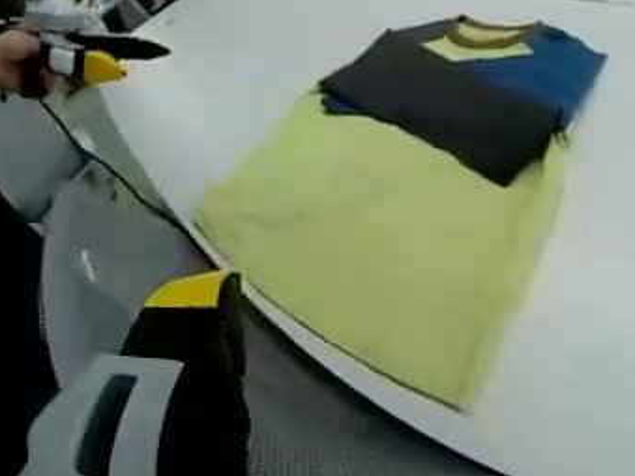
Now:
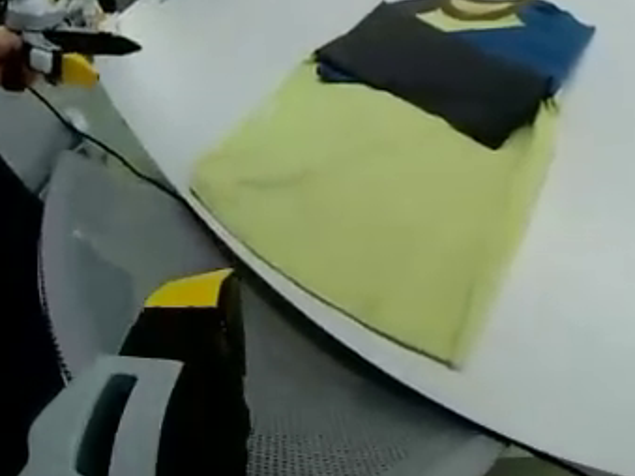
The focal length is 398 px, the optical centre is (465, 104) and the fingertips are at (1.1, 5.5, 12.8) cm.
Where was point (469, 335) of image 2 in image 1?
[476, 377]
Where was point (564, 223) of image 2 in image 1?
[575, 262]
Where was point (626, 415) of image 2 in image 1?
[634, 452]
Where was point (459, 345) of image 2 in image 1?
[466, 389]
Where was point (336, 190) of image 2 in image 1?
[340, 227]
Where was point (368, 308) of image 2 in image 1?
[372, 349]
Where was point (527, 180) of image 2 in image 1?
[536, 217]
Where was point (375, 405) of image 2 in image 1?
[380, 445]
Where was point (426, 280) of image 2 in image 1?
[432, 321]
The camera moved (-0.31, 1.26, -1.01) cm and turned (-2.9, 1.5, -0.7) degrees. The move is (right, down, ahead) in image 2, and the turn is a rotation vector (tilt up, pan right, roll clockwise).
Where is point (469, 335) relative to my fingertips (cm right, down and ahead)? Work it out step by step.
In image 1: (476, 377)
Lens distortion: too large to triangulate
Depth by eye ≈ 22.9 cm
Right of the camera ≈ 0.2 cm
Down from the camera ≈ 15.1 cm
Offset = (right, down, depth) - fingertips = (0.2, 15.1, 22.9) - (1.1, 5.5, 12.8) = (-0.9, 9.6, 10.1) cm
Between the fingers? no
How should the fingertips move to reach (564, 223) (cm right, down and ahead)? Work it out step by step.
In image 1: (575, 262)
Lens distortion: too large to triangulate
Depth by eye ≈ 28.2 cm
Right of the camera ≈ 7.4 cm
Down from the camera ≈ 8.9 cm
Offset = (right, down, depth) - fingertips = (7.4, 8.9, 28.2) - (1.1, 5.5, 12.8) = (6.3, 3.4, 15.4) cm
Between the fingers? no
